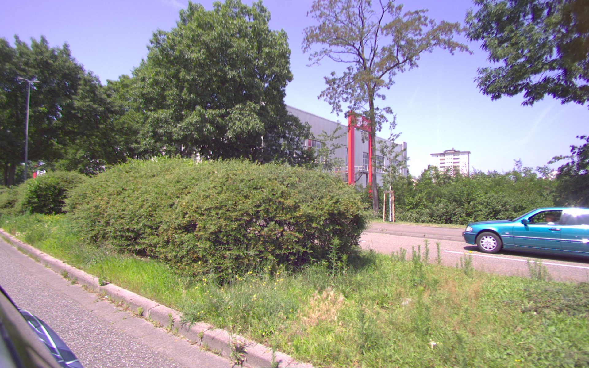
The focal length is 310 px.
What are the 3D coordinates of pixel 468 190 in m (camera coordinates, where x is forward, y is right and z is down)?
(24.75, 14.44, 0.57)

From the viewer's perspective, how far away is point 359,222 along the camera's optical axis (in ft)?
15.6

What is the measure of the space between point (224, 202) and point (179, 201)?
4.26 feet

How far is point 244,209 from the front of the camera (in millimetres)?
4109

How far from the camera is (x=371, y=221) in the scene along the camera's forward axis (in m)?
4.69

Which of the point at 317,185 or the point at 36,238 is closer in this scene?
the point at 317,185

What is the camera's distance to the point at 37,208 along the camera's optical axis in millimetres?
13257

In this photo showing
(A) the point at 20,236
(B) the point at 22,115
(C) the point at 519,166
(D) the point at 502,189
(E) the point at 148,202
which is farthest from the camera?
(B) the point at 22,115

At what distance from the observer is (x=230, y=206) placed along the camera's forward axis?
4130 mm

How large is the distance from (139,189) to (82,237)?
2314 mm

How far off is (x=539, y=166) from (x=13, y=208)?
107 feet

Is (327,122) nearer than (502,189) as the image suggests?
No

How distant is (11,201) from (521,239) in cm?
1939

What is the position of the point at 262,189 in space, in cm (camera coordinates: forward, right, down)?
(439, -39, 9)

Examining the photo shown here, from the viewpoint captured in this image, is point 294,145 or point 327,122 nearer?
point 294,145

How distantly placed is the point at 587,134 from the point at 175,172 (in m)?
19.5

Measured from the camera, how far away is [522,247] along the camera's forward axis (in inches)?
334

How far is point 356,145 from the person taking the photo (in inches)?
1986

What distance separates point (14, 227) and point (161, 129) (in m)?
13.4

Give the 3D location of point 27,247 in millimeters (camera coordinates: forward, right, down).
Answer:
(7897, -6780, 1606)

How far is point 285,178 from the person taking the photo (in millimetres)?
4813

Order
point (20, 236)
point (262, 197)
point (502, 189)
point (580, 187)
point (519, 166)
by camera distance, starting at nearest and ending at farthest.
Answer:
point (262, 197) → point (20, 236) → point (580, 187) → point (502, 189) → point (519, 166)

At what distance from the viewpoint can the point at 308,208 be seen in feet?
13.7
